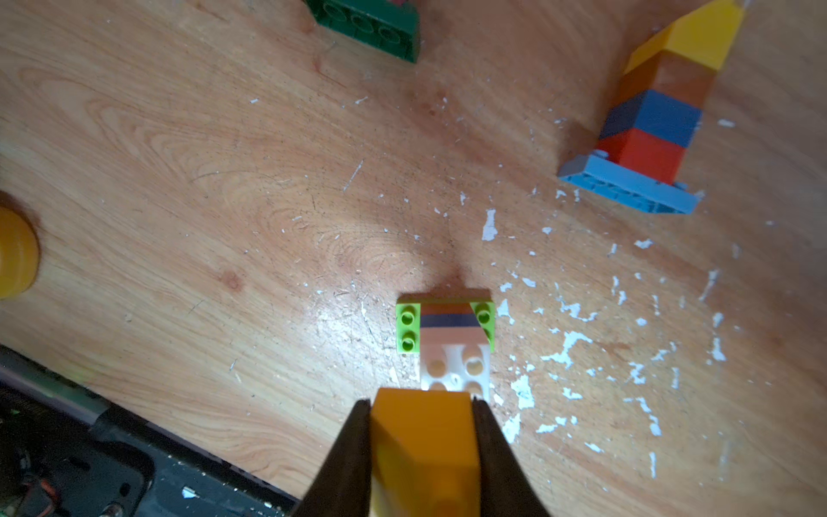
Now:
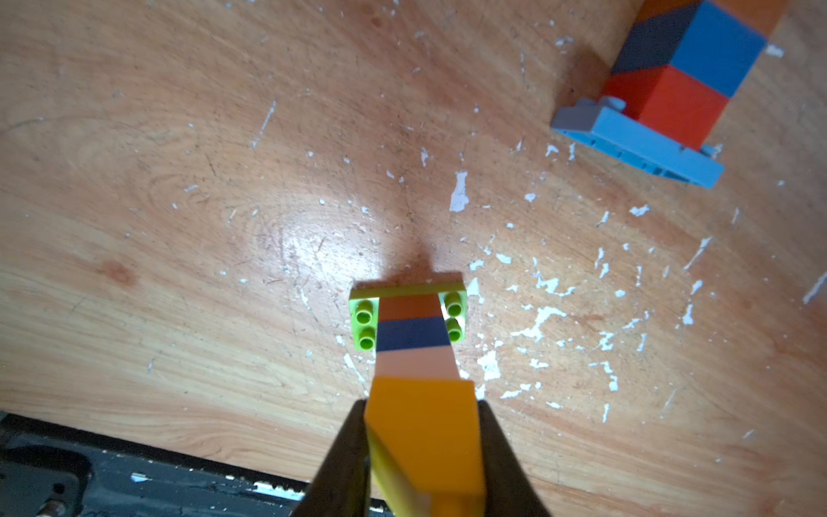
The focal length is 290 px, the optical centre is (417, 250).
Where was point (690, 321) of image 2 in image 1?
[722, 356]
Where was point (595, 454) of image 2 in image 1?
out of view
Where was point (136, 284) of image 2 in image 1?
[241, 290]
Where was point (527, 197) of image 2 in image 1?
[544, 230]
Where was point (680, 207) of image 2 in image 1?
[680, 242]
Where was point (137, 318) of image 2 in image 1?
[234, 320]
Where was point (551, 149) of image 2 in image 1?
[559, 193]
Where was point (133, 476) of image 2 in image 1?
[184, 490]
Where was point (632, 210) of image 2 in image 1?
[637, 243]
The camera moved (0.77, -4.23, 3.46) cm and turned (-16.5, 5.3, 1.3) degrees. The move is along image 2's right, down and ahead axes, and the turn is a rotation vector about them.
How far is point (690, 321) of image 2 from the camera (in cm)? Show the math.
In image 1: (722, 356)
Lens distortion: small
Corrected for the turn = (722, 356) rotated by (16.5, -5.3, -1.3) degrees = (658, 258)
Disparity in y = 258 - 321 = -63 px
Pixels from centre = 258 - 250 = 8 px
Depth = (focal length * move down - pixels from centre * move ahead) / disparity = (290 * (-4.23) - 8 * 3.46) / (-63) = (-1226.7 - 27.68) / (-63) = -1254.38 / (-63) = 19.9 cm
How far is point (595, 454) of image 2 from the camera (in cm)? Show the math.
In image 1: out of view, so can't triangulate
Depth by eye: about 23.8 cm
